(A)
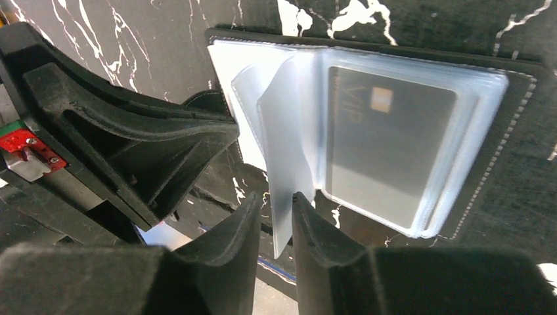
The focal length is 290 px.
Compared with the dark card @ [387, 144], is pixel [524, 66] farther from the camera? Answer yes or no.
No.

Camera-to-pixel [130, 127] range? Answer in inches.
About 4.7 inches.

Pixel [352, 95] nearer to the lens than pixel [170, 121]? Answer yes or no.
Yes.

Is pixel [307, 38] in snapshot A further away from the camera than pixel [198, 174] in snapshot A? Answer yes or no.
No.

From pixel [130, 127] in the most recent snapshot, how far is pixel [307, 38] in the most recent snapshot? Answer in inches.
About 3.5 inches.

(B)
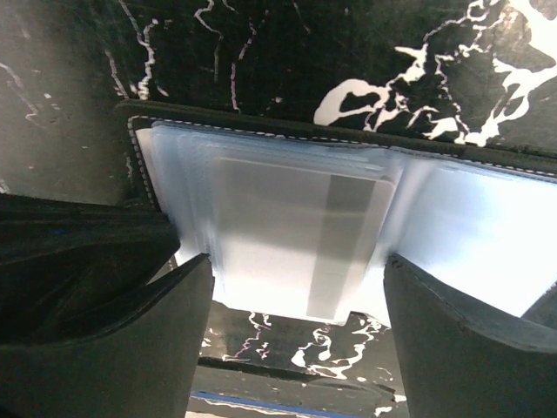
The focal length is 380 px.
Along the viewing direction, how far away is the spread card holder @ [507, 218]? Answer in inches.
About 4.6 inches.

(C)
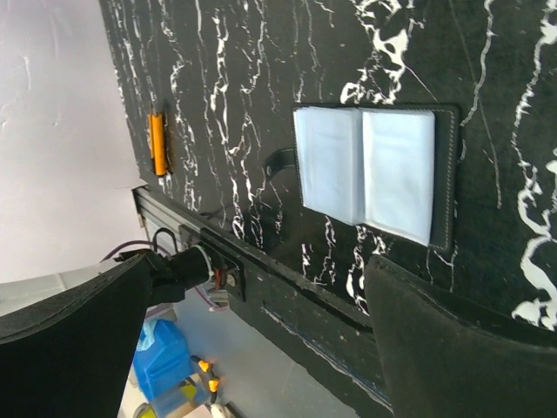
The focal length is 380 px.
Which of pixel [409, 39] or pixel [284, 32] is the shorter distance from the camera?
Pixel [409, 39].

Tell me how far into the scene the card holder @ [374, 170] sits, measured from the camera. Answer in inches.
About 11.8 inches.

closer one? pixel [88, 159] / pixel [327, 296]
Pixel [327, 296].

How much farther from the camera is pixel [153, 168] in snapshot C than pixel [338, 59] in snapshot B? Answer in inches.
22.0 inches.

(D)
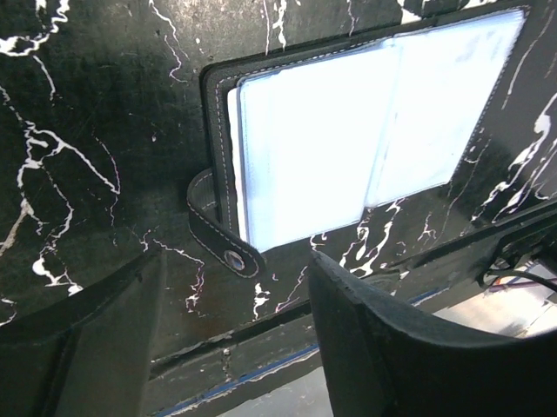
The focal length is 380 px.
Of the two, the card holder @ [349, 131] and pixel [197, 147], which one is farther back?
The card holder @ [349, 131].

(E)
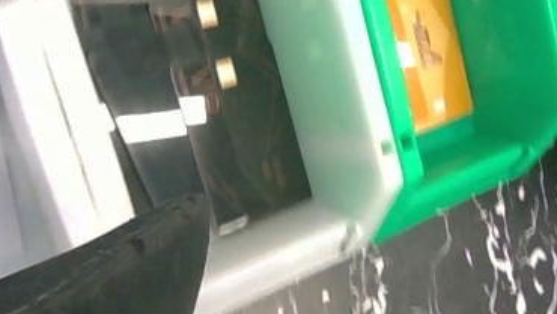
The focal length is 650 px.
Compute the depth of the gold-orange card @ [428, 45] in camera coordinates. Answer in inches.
About 14.6 inches.

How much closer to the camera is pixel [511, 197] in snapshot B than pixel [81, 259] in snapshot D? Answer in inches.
1.7 inches.

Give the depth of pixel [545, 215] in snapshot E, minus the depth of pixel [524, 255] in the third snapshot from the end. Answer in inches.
7.4 inches.

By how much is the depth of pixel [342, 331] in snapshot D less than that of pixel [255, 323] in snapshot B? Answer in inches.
4.4 inches.

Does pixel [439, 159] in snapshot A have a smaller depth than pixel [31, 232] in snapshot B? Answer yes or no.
No.

